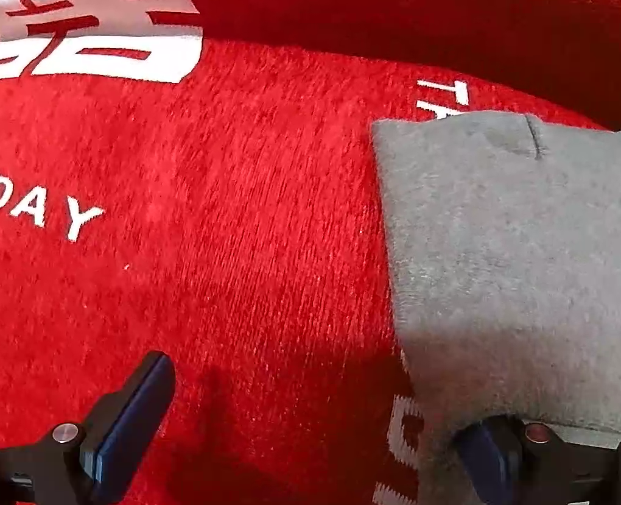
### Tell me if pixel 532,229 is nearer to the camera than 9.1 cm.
Nope

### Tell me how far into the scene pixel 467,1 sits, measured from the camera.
About 16.7 cm

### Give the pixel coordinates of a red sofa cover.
176,216

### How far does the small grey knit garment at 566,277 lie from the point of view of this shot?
About 14.3 cm

